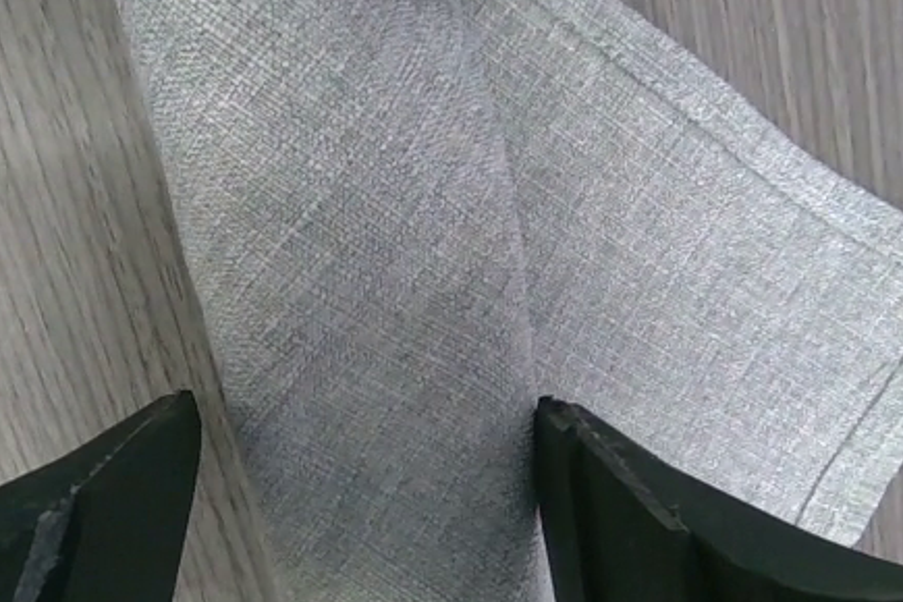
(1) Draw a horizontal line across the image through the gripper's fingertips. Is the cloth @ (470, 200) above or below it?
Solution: above
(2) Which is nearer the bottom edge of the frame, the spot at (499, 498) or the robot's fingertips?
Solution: the spot at (499, 498)
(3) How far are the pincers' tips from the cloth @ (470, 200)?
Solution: ~4.4 centimetres
